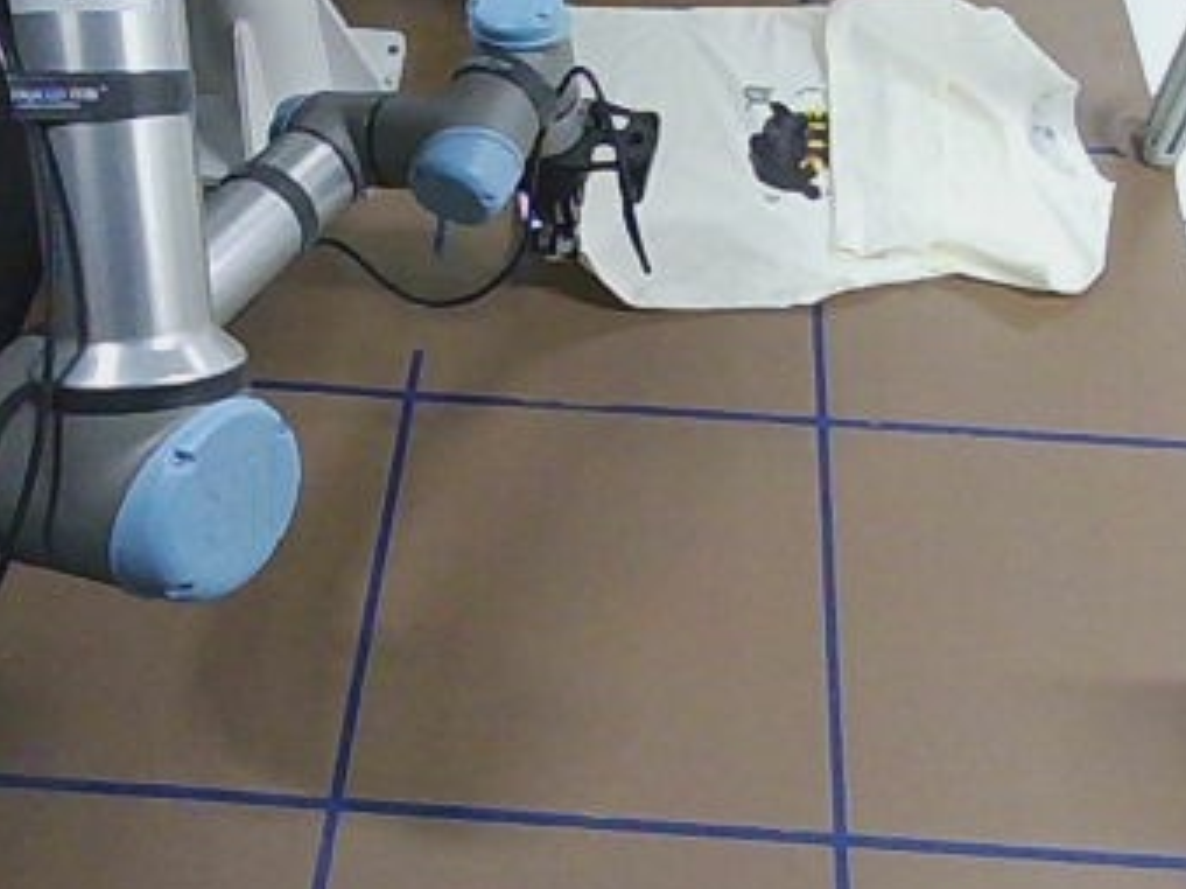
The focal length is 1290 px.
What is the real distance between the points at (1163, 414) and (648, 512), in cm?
51.1
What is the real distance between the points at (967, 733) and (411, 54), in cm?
99.2
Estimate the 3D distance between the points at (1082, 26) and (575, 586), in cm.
99.5
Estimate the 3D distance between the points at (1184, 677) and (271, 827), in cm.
76.0
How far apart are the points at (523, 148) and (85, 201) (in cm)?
39.6
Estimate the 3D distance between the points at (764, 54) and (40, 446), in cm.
110.7
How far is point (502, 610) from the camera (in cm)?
111.9
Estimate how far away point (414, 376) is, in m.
1.266
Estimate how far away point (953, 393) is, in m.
1.253
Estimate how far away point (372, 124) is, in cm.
99.0
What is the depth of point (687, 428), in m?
1.233
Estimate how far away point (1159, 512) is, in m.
1.179
